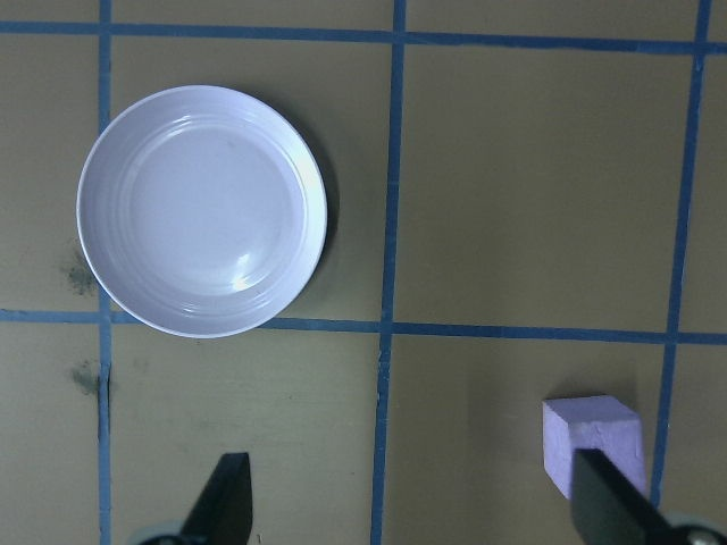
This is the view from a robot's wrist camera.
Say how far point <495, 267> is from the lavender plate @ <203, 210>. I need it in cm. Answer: approximately 25.0 centimeters
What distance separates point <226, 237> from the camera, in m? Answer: approximately 0.443 meters
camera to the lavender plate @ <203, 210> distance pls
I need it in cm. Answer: approximately 44.1 centimeters
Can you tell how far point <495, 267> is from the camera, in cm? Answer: approximately 44.4 centimeters
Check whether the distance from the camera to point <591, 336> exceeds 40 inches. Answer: no
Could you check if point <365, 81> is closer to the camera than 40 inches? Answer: yes
